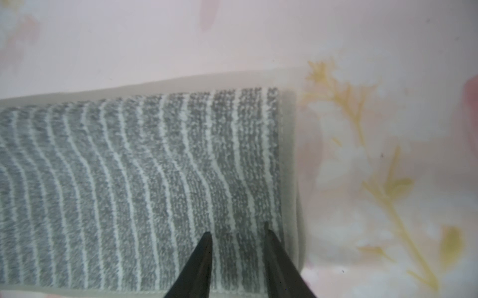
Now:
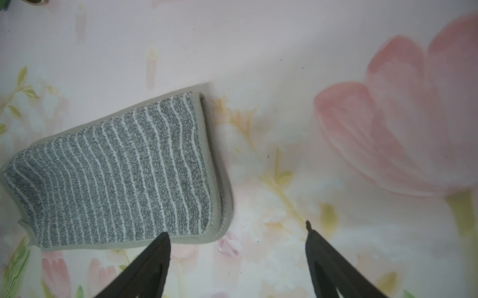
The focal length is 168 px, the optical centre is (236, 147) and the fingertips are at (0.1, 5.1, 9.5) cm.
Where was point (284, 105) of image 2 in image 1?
[418, 88]
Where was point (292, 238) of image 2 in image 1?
[395, 268]
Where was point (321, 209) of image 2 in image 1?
[443, 234]
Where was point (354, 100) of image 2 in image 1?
out of view
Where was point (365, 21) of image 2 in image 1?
out of view
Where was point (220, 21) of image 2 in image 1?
out of view
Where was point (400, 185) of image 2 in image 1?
out of view
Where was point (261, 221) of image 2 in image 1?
[353, 244]
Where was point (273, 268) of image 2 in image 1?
out of view
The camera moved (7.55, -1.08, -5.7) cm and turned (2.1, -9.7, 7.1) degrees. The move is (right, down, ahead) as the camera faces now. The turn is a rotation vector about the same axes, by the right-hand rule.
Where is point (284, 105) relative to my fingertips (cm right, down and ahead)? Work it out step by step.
Same point in image 1: (418, 88)
Lens distortion: small
With the camera's turn undone = (418, 88) rotated by (-2.1, 9.7, -7.1) degrees = (479, 53)
Parallax in x = 479 - 284 = 195 px
Pixels from centre = 479 - 236 = 243 px
Depth = (focal length * move right - pixels from centre * move ahead) / parallax = (168 * 7.55 - 243 * (-5.7)) / 195 = (1268.4 - (-1385.1)) / 195 = 2653.5 / 195 = 13.6 cm
Right of the camera: about 3.9 cm
Down from the camera: about -3.2 cm
Offset = (right, down, depth) - fingertips = (3.9, -3.2, 13.6) - (0.1, 5.1, 9.5) = (3.8, -8.3, 4.1) cm
Between the fingers? no
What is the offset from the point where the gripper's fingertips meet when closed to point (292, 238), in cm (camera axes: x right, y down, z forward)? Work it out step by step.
Same point in image 1: (395, 268)
Lens distortion: small
With the camera's turn undone = (395, 268) rotated by (-2.1, 9.7, -7.1) degrees = (486, 278)
Parallax in x = 486 - 292 = 194 px
Pixels from centre = 486 - 236 = 250 px
Depth = (focal length * move right - pixels from centre * move ahead) / parallax = (168 * 7.55 - 250 * (-5.7)) / 194 = (1268.4 - (-1425)) / 194 = 2693.4 / 194 = 13.9 cm
Right of the camera: about 4.7 cm
Down from the camera: about 7.0 cm
Offset = (right, down, depth) - fingertips = (4.7, 7.0, 13.9) - (0.1, 5.1, 9.5) = (4.6, 1.9, 4.4) cm
Between the fingers? no
